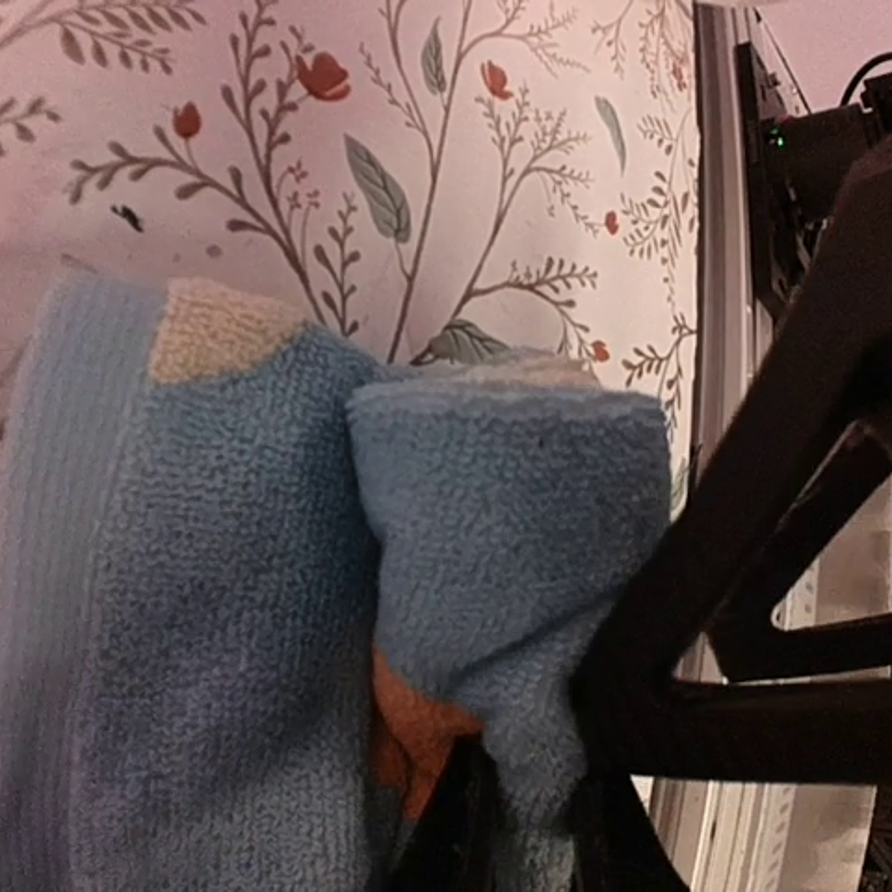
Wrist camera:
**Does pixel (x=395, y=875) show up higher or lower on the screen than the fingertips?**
lower

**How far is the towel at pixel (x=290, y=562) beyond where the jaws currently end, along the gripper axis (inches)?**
0.4 in

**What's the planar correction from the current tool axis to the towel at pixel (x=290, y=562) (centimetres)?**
left 3.7 cm; up 3.1 cm

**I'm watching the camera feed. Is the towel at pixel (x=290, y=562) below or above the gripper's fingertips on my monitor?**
above

